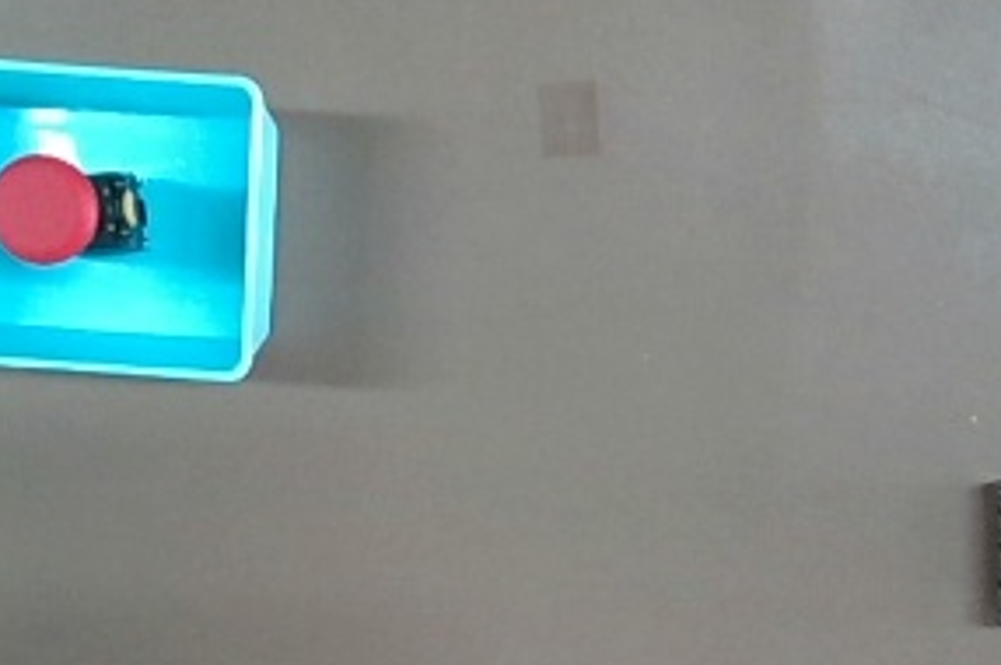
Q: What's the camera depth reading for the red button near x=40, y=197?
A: About 47.1 cm.
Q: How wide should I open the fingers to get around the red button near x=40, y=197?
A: About 3.8 cm.
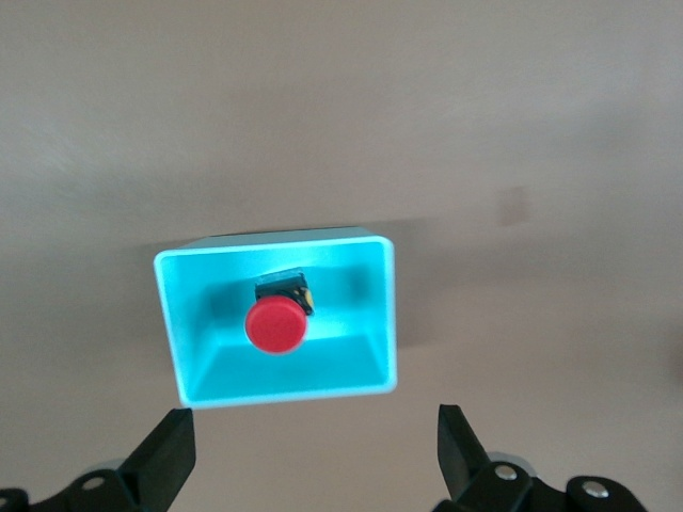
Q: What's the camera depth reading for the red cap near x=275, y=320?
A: About 25.4 cm.
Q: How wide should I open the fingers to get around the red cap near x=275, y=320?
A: About 3.7 cm.
